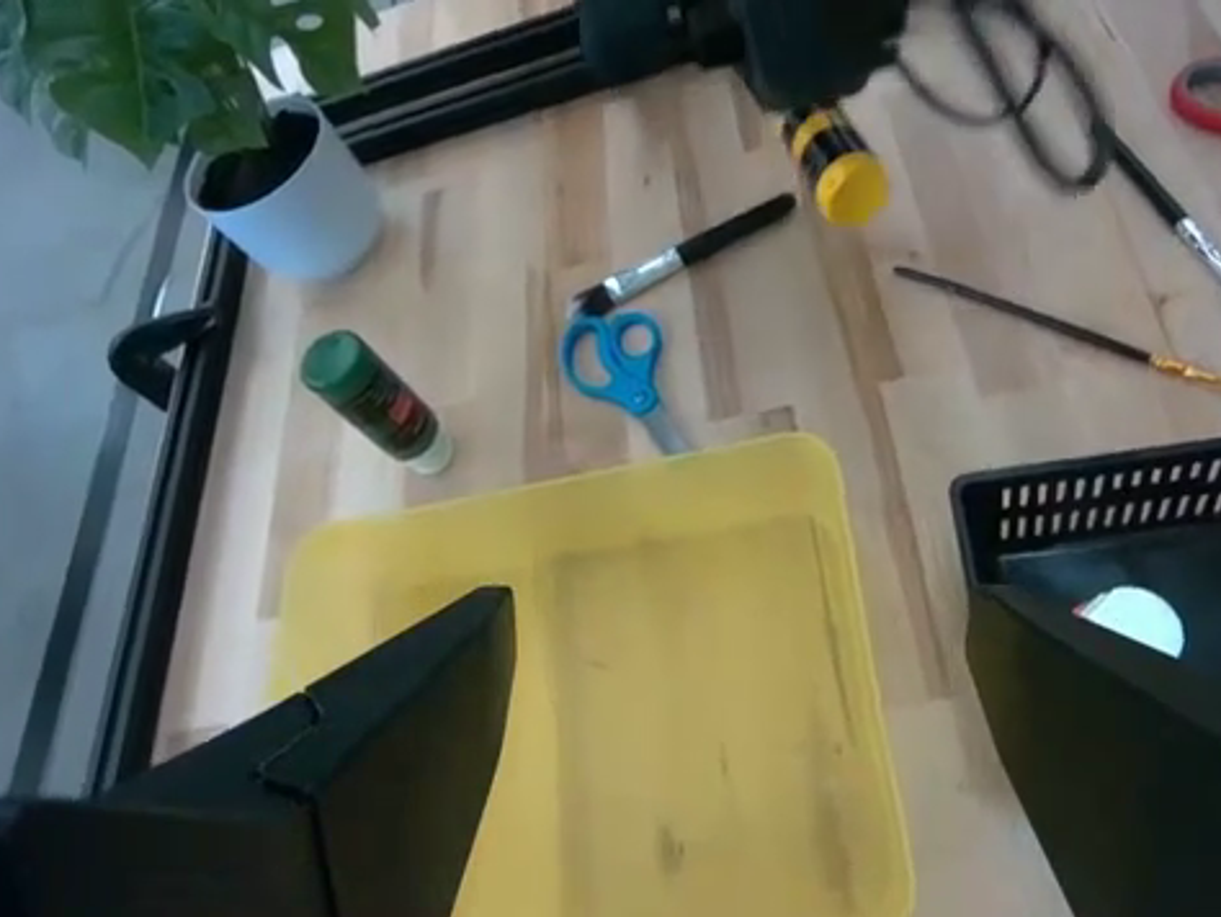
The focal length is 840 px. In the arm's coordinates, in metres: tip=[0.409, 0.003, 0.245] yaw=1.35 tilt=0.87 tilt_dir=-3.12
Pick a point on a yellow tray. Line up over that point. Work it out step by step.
Yellow tray: at (609, 642)
Spot straight below the gripper: (878, 814)
Error right in the picture ≈ -0.115 m
Error up in the picture ≈ 0.079 m
Picture right, in the arm's axes = (cos(yaw), sin(yaw)) = (cos(1.35), sin(1.35)) = (0.219, 0.976)
Picture up, in the arm's axes = (-sin(yaw), cos(yaw)) = (-0.976, 0.219)
Move = error right × picture right + error up × picture up = -0.115 × (0.219, 0.976) + 0.079 × (-0.976, 0.219) = (-0.102, -0.095) m
Target = tip + move = (0.409, 0.003) + (-0.102, -0.095) = (0.307, -0.092) m
Distance to move = √((-0.102)² + (-0.095)²) = 0.139 m
Already lined up (within 0.02 m)? 0.139 ≥ 0.02, so no
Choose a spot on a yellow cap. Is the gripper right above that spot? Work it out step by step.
Yellow cap: at (838, 189)
Spot straight below the gripper: (878, 814)
Error right in the picture ≈ 0.017 m (measured in the arm's xy plane; from this camera angle, the point appears left of the landing spot)
Error up in the picture ≈ 0.263 m
Picture right, in the arm's axes = (cos(yaw), sin(yaw)) = (cos(1.35), sin(1.35)) = (0.219, 0.976)
Picture up, in the arm's axes = (-sin(yaw), cos(yaw)) = (-0.976, 0.219)
Move = error right × picture right + error up × picture up = 0.017 × (0.219, 0.976) + 0.263 × (-0.976, 0.219) = (-0.253, 0.074) m
Target = tip + move = (0.409, 0.003) + (-0.253, 0.074) = (0.156, 0.077) m
Distance to move = √((-0.253)² + 0.074²) = 0.264 m
Lined up (within 0.02 m)? 0.264 ≥ 0.02, so no
